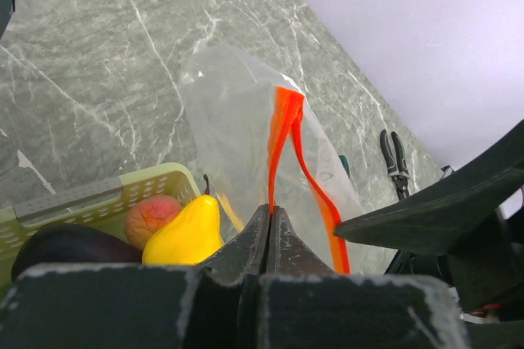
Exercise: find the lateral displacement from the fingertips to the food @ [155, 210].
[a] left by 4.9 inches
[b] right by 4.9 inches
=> a
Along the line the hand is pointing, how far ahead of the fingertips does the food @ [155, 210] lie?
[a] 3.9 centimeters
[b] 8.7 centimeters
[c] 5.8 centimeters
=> b
